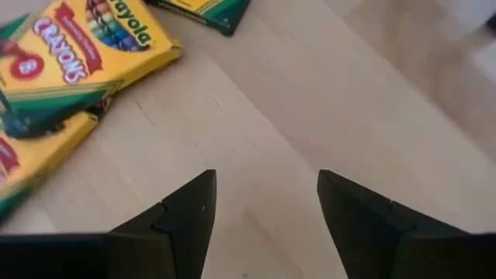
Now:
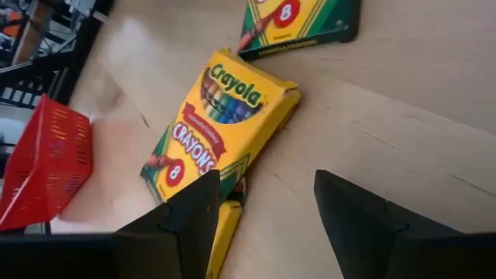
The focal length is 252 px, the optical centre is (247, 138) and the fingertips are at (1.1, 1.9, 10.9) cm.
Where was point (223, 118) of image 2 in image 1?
[108, 40]
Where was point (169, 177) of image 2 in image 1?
[17, 69]
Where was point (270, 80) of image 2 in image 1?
[162, 31]
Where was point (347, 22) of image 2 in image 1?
[230, 23]
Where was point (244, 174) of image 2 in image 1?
[112, 95]
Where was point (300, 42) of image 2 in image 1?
[195, 15]
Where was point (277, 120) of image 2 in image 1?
[156, 64]
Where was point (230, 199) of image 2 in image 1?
[88, 111]
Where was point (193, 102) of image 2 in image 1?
[73, 7]
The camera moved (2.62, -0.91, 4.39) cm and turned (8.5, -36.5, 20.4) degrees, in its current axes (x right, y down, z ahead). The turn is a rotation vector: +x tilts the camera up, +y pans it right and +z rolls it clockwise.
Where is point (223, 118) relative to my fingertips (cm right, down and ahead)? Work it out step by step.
Match in image 1: (108, 40)
Lens distortion: small
With the camera's turn undone = (108, 40) rotated by (-8.5, 36.5, -20.4) degrees = (265, 110)
Shift in x = 265 - 223 = 42 px
Pixels from centre = 265 - 247 = 18 px
Depth = (focal length · move right - pixels from centre · move ahead) / shift = (252 · 2.62 - 18 · 4.39) / 42 = (660.24 - 79.02) / 42 = 581.22 / 42 = 13.8 cm
Right of the camera = (x - centre x) · depth / focal length = (223 - 247) · 13.8 / 252 = -1.3 cm
Down from the camera = (y - centre y) · depth / focal length = (118 - 138) · 13.8 / 252 = -1.1 cm
Offset = (right, down, depth) - fingertips = (-1.3, -1.1, 13.8) - (1.1, 1.9, 10.9) = (-2.4, -3.0, 2.9) cm
Between the fingers? no
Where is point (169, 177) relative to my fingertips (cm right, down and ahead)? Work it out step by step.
Match in image 1: (17, 69)
Lens distortion: small
With the camera's turn undone = (17, 69) rotated by (-8.5, 36.5, -20.4) degrees = (219, 158)
Shift in x = 219 - 169 = 50 px
Pixels from centre = 219 - 247 = -28 px
Depth = (focal length · move right - pixels from centre · move ahead) / shift = (252 · 2.62 - (-28) · 4.39) / 50 = (660.24 - (-122.92)) / 50 = 783.16 / 50 = 15.7 cm
Right of the camera = (x - centre x) · depth / focal length = (169 - 247) · 15.7 / 252 = -4.9 cm
Down from the camera = (y - centre y) · depth / focal length = (177 - 138) · 15.7 / 252 = 2.4 cm
Offset = (right, down, depth) - fingertips = (-4.9, 2.4, 15.7) - (1.1, 1.9, 10.9) = (-6.0, 0.5, 4.8) cm
Between the fingers? no
